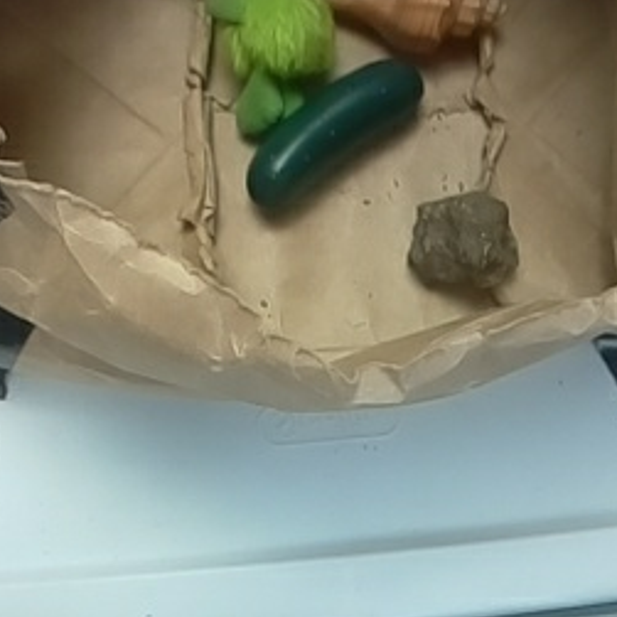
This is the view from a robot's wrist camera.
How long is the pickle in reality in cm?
7.3 cm

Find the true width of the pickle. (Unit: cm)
2.3 cm

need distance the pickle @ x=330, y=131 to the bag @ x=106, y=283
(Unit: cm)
14.5 cm

